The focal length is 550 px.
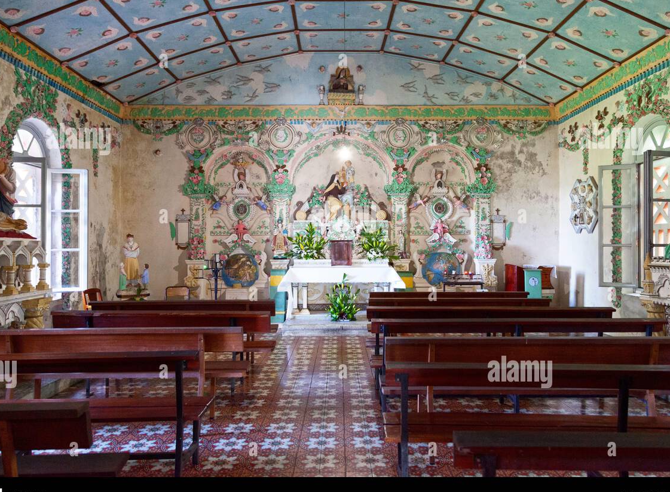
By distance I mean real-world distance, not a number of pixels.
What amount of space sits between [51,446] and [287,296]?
8.73 m

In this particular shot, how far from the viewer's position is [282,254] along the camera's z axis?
13468 millimetres

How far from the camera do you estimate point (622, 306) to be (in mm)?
10532

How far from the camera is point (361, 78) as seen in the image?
1376cm

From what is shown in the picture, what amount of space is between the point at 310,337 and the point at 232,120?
6.60m

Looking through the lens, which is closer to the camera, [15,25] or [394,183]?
[15,25]

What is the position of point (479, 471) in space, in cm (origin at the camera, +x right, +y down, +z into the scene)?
(108, 169, 407)

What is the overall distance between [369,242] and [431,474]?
9.02 meters

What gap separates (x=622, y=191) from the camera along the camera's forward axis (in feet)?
36.0

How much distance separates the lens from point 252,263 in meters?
13.8

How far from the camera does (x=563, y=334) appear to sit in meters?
9.64

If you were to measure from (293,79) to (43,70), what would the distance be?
227 inches

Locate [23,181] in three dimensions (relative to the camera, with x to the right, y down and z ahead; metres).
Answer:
(-6.06, -1.25, 10.75)

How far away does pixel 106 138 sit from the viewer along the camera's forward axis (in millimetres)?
12650

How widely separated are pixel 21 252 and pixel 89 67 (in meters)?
4.73

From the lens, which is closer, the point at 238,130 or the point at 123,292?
the point at 123,292

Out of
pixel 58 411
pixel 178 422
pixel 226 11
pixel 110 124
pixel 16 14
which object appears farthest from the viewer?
pixel 110 124

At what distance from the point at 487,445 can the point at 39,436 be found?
1.99m

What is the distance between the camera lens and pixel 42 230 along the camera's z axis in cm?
987

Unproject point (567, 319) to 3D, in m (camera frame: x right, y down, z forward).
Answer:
(2.39, 0.76, 5.59)

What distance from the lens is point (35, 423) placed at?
8.11 ft

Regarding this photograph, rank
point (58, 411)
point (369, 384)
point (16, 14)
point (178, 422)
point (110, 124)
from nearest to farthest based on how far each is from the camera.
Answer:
point (58, 411)
point (178, 422)
point (369, 384)
point (16, 14)
point (110, 124)
